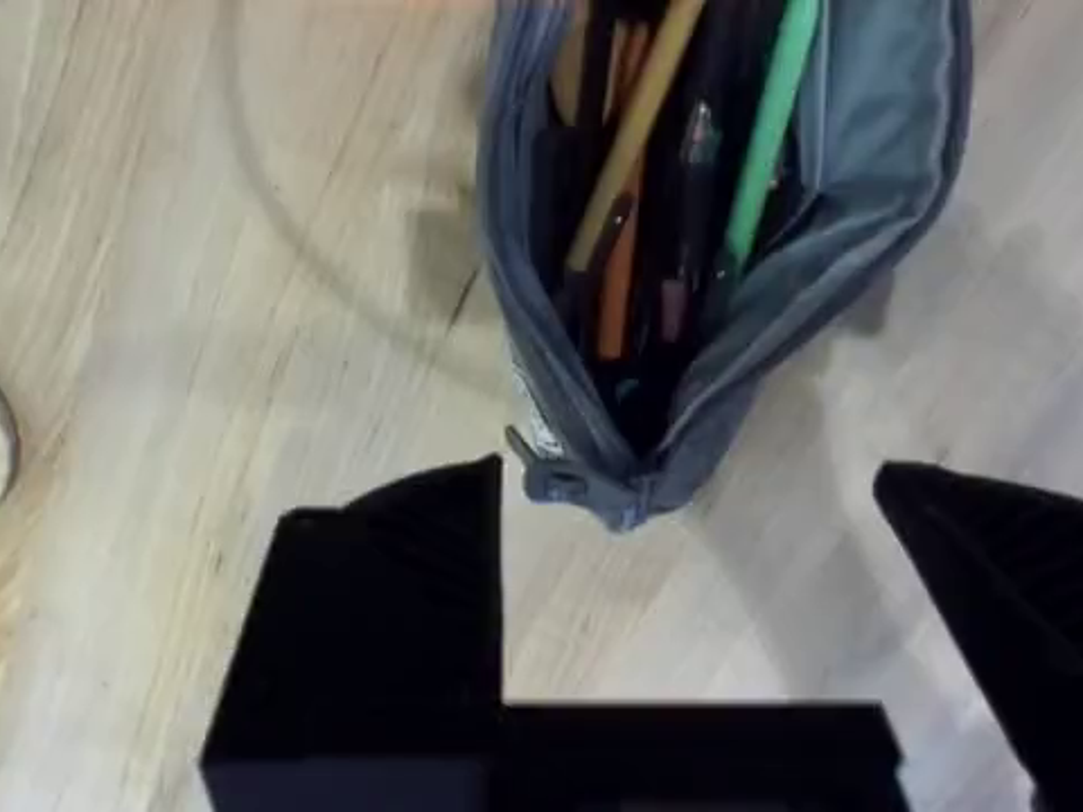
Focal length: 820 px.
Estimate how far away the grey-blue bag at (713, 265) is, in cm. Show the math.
Real size ≈ 11.5 cm
Edge pixels: (488, 265), (887, 265)
Apparent size = 887 - 488 = 399 px
Depth = focal length * real size / apparent size = 820 * 11.5 / 399 = 23.6 cm
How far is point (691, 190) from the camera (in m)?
0.271
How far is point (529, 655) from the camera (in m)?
0.397
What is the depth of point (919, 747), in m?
0.406
